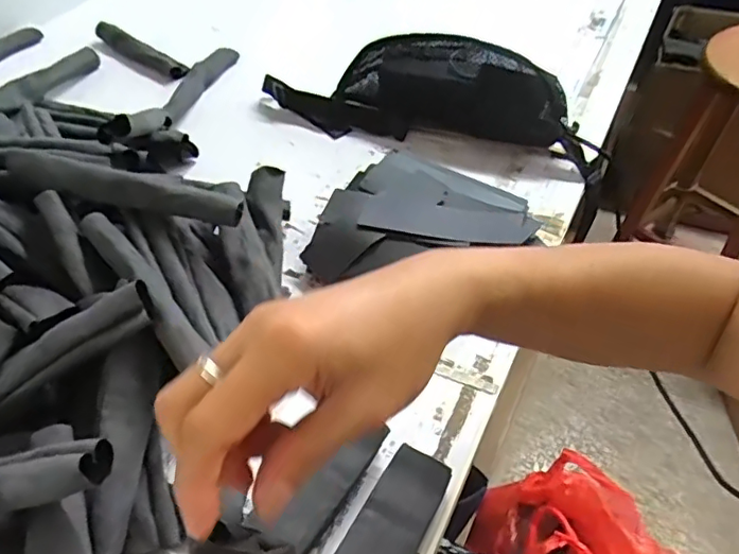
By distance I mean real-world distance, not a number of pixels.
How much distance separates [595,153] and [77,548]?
1.953 ft

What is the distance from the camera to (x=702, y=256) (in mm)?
355

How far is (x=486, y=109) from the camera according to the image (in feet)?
2.308

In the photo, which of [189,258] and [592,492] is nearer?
[189,258]

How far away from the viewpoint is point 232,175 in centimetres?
70.2

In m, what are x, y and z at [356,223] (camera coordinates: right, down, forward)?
(-0.012, -0.051, 0.568)

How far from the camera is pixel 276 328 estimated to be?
0.225 meters

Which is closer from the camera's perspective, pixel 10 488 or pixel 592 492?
pixel 10 488

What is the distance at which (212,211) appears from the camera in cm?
48.7

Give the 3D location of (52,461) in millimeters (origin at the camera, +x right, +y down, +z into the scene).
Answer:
(-188, 109, 357)

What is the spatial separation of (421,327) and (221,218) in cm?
29.1

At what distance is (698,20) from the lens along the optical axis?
152.2 cm

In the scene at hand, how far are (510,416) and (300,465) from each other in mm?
1085

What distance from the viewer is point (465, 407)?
47.2 cm

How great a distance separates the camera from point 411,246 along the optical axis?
1.791ft

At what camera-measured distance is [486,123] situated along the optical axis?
718 mm

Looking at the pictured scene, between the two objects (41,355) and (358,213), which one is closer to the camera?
(41,355)

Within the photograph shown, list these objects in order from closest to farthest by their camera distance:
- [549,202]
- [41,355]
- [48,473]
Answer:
1. [48,473]
2. [41,355]
3. [549,202]

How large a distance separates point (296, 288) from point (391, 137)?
0.251 meters

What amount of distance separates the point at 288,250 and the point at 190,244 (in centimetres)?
11.7

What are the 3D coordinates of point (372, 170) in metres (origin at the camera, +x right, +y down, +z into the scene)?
(0.003, -0.111, 0.620)

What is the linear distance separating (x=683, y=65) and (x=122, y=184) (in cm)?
138.6

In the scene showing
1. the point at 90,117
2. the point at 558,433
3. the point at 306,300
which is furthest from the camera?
the point at 558,433
